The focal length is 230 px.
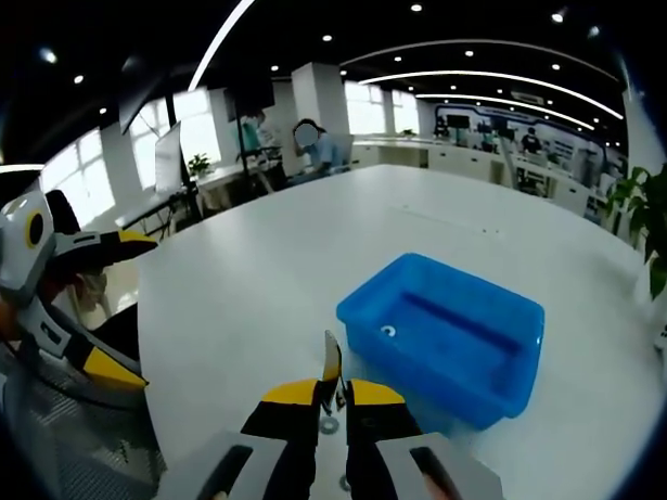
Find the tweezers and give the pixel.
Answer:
(332,366)

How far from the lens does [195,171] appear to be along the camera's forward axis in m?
2.549

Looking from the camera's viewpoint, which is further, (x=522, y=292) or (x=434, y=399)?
(x=522, y=292)

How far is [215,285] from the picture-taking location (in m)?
0.322

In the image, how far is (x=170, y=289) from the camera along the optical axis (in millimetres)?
327

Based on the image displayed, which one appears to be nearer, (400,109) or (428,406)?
(428,406)

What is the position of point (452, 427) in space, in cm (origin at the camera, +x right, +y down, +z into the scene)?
(9.4, 13.5, 11.9)

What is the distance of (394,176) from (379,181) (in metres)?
0.116

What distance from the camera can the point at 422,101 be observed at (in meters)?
4.972

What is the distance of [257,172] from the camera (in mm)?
2052

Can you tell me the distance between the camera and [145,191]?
3.138 m

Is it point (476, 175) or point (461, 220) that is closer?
point (461, 220)

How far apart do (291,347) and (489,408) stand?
0.613ft

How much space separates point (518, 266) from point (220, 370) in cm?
43.7

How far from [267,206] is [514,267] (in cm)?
63.3

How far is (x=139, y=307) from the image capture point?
287 millimetres

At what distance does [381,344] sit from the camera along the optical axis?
0.513 ft

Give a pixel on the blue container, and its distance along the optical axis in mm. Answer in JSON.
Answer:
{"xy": [491, 293], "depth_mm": 182}

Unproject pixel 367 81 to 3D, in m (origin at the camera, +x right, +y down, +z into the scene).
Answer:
(0.814, -4.123, 4.454)
